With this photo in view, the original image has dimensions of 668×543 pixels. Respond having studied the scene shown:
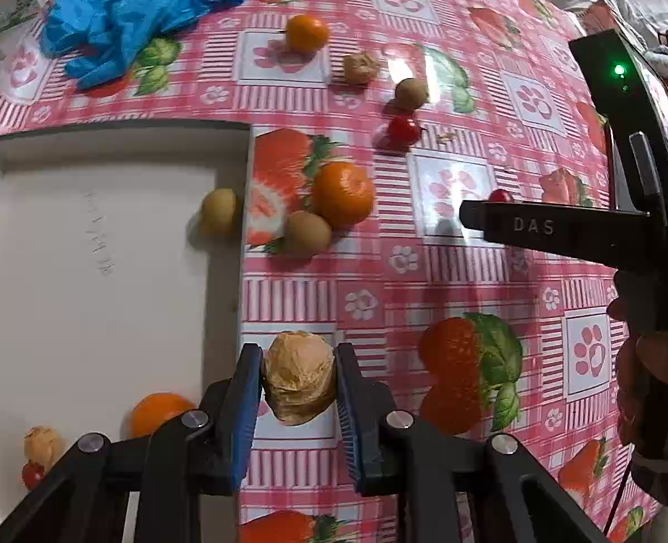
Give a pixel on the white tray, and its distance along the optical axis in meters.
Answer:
(82, 274), 0.173 meters

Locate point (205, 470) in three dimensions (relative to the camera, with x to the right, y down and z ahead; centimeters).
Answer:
(-2.7, 4.3, 6.2)

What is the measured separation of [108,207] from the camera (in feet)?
0.61

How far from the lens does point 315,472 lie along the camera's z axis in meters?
0.18

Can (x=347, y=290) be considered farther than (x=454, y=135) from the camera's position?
No

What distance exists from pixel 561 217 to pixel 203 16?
32.5 cm

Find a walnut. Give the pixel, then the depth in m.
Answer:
[299, 378], 0.103 m

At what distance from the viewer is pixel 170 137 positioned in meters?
0.18

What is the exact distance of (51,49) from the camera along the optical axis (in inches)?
7.49

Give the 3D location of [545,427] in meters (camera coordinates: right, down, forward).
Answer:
(0.167, 0.120, 0.213)

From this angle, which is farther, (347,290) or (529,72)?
(529,72)

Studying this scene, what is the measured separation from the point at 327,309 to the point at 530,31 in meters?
0.47

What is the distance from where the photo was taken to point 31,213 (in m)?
0.17

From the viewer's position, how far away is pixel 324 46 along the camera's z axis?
0.24 m

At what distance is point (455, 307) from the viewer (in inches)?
8.63

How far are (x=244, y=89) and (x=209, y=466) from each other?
247mm

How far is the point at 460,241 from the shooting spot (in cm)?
23.1

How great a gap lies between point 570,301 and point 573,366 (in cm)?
5.4

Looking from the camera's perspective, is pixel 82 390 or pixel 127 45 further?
pixel 127 45
